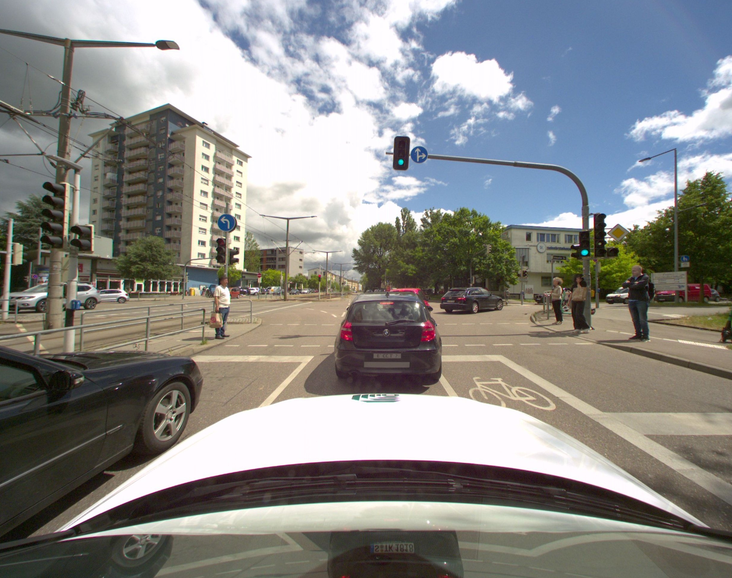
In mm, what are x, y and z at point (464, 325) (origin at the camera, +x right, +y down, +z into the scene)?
(3653, 1346, 10767)

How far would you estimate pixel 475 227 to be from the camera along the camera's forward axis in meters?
38.7

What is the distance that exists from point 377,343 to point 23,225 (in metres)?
79.6

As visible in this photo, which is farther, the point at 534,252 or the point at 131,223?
the point at 131,223

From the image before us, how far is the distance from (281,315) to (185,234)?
197ft

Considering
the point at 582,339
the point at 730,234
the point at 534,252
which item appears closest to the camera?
the point at 582,339

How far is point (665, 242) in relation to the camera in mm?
18925

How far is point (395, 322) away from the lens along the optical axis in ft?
14.2

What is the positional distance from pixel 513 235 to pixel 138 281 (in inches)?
2417

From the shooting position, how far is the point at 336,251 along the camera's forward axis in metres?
63.6

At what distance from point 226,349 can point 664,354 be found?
938 centimetres

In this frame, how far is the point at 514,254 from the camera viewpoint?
3613 centimetres

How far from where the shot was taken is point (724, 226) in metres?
17.9

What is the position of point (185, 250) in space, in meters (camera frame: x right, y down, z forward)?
(-38.62, -8.14, 62.72)

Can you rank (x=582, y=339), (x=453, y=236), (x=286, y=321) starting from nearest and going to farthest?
(x=582, y=339), (x=286, y=321), (x=453, y=236)

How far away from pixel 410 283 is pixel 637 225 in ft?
119

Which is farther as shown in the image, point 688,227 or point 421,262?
point 421,262

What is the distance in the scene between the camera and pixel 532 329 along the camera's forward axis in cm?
972

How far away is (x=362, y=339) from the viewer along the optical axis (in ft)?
14.0

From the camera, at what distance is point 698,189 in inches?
726

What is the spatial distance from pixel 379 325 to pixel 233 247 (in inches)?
3002

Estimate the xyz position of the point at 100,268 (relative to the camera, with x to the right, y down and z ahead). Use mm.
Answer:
(-41392, -3191, 46105)
